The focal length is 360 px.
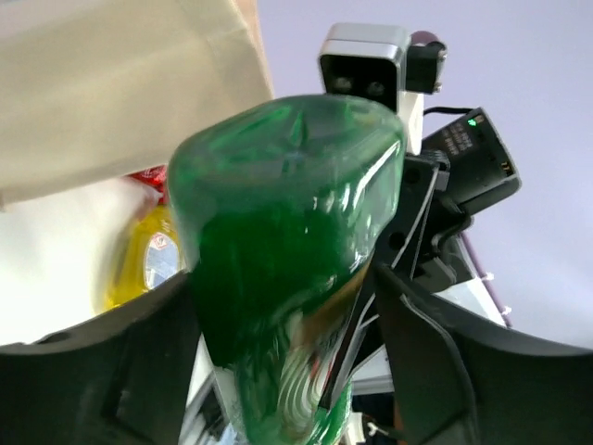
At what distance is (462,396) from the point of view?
2.92 inches

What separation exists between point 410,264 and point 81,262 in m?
0.357

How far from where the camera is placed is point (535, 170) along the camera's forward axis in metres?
0.673

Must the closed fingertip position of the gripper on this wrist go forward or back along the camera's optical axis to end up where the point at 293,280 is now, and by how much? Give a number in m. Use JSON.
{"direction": "back", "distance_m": 0.054}

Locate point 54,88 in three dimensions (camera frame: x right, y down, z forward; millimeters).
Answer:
(-146, -82, 214)

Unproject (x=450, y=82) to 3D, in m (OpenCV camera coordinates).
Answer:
(0.289, -0.272, 0.678)

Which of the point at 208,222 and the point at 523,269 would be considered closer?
the point at 208,222

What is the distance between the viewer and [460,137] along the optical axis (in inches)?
9.70

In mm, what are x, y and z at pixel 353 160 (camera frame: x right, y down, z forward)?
(15, -18, 98)

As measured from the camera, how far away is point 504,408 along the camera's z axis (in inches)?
2.42

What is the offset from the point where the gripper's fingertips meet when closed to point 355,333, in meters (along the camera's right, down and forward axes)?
(0.028, 0.029, 0.014)

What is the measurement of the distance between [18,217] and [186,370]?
1.014 ft

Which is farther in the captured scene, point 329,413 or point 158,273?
point 158,273

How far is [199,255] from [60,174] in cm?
26.5

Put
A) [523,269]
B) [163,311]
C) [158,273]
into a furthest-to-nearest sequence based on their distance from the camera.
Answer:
[523,269], [158,273], [163,311]

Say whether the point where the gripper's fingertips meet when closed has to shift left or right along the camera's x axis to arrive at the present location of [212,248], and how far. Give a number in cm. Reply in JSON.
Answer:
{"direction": "left", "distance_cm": 1.9}

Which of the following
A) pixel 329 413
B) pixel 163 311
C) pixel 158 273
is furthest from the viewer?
pixel 158 273

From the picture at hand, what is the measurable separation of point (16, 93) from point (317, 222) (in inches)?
8.80

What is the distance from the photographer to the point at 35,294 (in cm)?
33.0

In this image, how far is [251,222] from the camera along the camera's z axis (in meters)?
0.087

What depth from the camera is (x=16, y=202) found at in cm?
32.8

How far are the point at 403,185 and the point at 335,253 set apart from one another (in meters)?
0.101

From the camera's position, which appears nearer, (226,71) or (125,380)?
(125,380)

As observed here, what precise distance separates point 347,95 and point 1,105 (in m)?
0.208

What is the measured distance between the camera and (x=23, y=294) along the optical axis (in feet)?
1.046

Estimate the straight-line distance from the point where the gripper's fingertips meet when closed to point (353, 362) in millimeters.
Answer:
55

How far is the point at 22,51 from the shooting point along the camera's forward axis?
189mm
